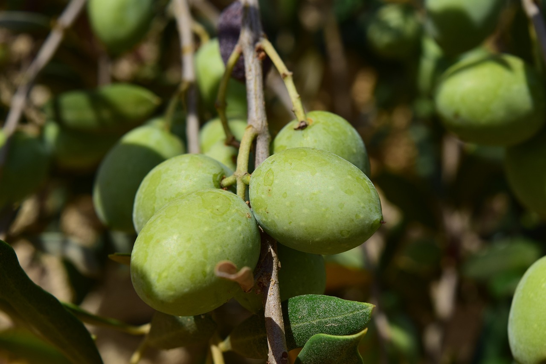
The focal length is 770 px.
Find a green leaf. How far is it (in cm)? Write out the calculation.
Pixel: (302, 323)
Endpoints: (224, 342), (373, 305)
Span in pixels = √((373 − 224)² + (342 − 305)²) = 154 px
Actual span ≈ 2.8 cm
Distance = focal length × actual span / span in pixels = 770 × 2.8 / 154 = 14.0 cm
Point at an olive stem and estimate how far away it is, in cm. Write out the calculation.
Pixel: (222, 95)
Endpoints: (226, 145), (238, 43)
Span in pixels = √((238 − 226)² + (145 − 43)²) = 103 px
Actual span ≈ 2.2 cm
Distance = focal length × actual span / span in pixels = 770 × 2.2 / 103 = 16.4 cm
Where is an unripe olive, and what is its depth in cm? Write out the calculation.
Pixel: (314, 201)
Endpoints: (251, 179), (380, 223)
Span in pixels = √((380 − 251)² + (223 − 179)²) = 136 px
Actual span ≈ 2.4 cm
Distance = focal length × actual span / span in pixels = 770 × 2.4 / 136 = 13.6 cm
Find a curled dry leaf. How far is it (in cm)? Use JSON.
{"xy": [235, 274], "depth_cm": 12.3}
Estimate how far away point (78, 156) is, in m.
0.233
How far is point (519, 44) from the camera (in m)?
0.215
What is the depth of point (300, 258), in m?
0.148
